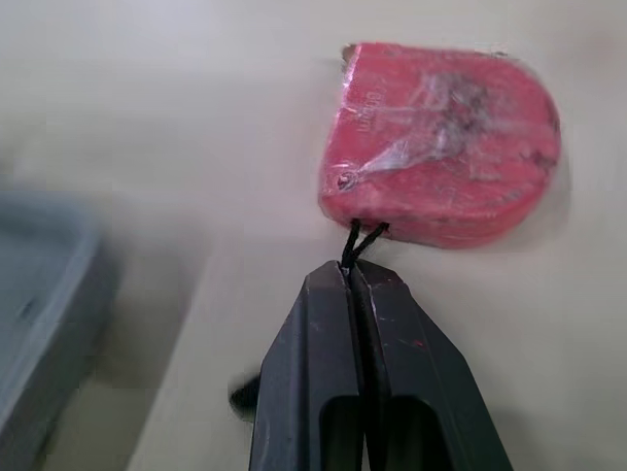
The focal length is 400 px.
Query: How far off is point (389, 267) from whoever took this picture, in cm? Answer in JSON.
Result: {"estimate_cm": 10.0}
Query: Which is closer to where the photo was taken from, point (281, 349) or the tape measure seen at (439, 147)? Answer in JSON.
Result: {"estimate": "point (281, 349)"}
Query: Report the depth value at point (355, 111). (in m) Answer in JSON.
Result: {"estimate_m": 0.103}
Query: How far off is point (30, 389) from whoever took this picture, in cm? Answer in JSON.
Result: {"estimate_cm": 7.4}
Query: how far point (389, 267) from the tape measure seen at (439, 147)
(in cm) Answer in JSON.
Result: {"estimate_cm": 3.1}
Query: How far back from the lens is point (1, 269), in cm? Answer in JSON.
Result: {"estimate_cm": 9.4}
